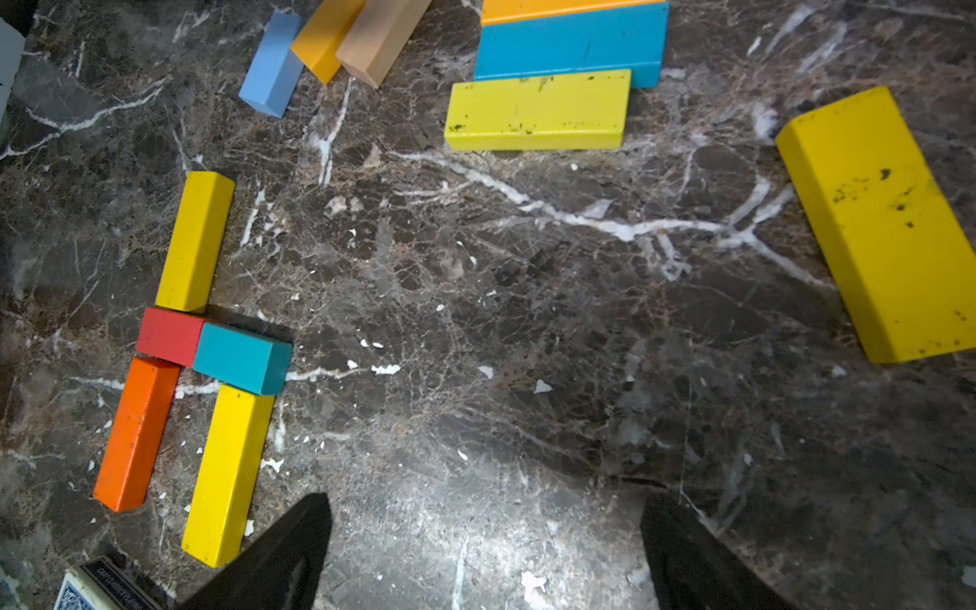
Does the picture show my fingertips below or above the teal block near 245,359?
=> In the picture, the fingertips are below the teal block near 245,359.
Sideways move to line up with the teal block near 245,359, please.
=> It comes to 14.1 cm to the left.
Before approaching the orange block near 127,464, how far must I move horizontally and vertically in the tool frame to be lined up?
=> It's 23.3 cm to the left and 9.4 cm down.
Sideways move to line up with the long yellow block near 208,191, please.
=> It comes to 18.8 cm to the left.
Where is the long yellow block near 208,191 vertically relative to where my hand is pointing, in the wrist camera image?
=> Target offset 5.3 cm up.
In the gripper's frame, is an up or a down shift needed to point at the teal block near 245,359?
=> For pointing at the teal block near 245,359, the required vertical shift in the gripper's own frame is down.
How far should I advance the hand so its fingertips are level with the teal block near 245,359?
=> I'd say 10.6 cm.
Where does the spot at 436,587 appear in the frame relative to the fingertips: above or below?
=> The spot at 436,587 appears below the fingertips in the frame.
